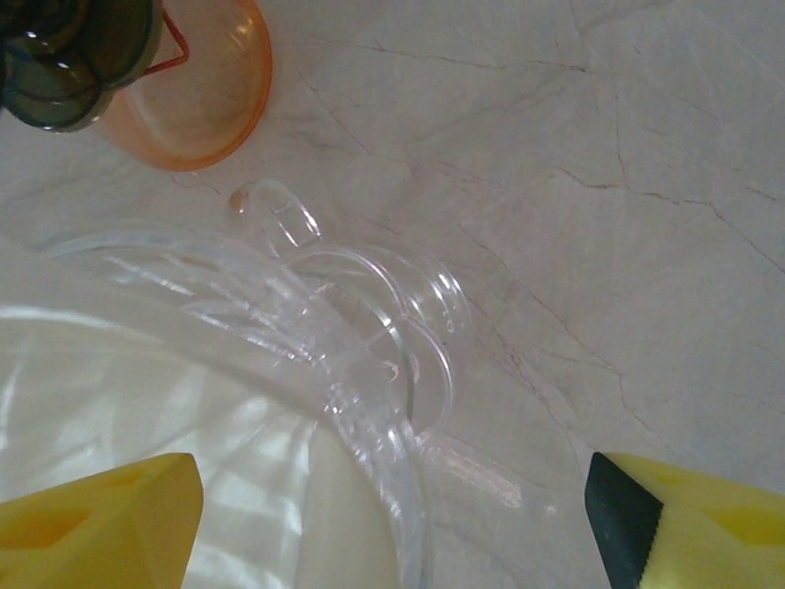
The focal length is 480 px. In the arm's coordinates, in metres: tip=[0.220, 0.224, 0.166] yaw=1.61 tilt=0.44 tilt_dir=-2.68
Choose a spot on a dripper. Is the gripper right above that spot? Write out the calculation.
Dripper: at (368, 319)
Spot straight below the gripper: (451, 346)
Offset right in the image ≈ -0.043 m
Offset up in the image ≈ 0.014 m
Image right, in the arm's axes = (cos(yaw), sin(yaw)) = (cos(1.61), sin(1.61)) = (-0.039, 0.999)
Image up, in the arm's axes = (-sin(yaw), cos(yaw)) = (-0.999, -0.039)
Move = offset right * image right + offset up * image up = -0.043 * (-0.039, 0.999) + 0.014 * (-0.999, -0.039) = (-0.012, -0.044) m
Goal = tip + move = (0.220, 0.224) + (-0.012, -0.044) = (0.208, 0.180) m
Length of the move = sqrt((-0.012)^2 + (-0.044)^2) = 0.046 m
Lined up (within 0.02 m)? 0.046 >= 0.02, so no
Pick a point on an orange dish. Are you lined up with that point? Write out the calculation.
Orange dish: at (202, 86)
Spot straight below the gripper: (451, 346)
Offset right in the image ≈ -0.134 m
Offset up in the image ≈ 0.140 m
Image right, in the arm's axes = (cos(yaw), sin(yaw)) = (cos(1.61), sin(1.61)) = (-0.039, 0.999)
Image up, in the arm's axes = (-sin(yaw), cos(yaw)) = (-0.999, -0.039)
Move = offset right * image right + offset up * image up = -0.134 * (-0.039, 0.999) + 0.140 * (-0.999, -0.039) = (-0.135, -0.139) m
Goal = tip + move = (0.220, 0.224) + (-0.135, -0.139) = (0.085, 0.085) m
Length of the move = sqrt((-0.135)^2 + (-0.139)^2) = 0.194 m
Lined up (within 0.02 m)? 0.194 >= 0.02, so no
